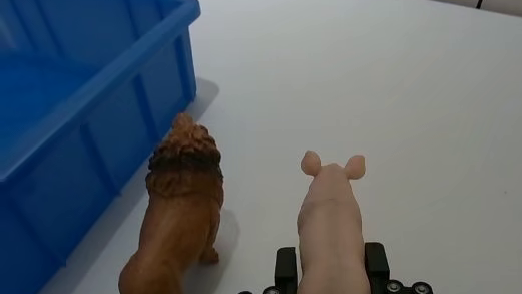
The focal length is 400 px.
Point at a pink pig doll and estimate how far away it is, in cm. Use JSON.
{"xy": [330, 228], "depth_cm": 16.3}
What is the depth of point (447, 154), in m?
0.283
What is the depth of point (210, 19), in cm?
39.2
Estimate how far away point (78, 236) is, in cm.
20.3
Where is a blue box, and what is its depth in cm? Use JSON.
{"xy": [150, 8], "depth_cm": 26.4}
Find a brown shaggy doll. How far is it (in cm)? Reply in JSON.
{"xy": [179, 228], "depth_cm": 16.1}
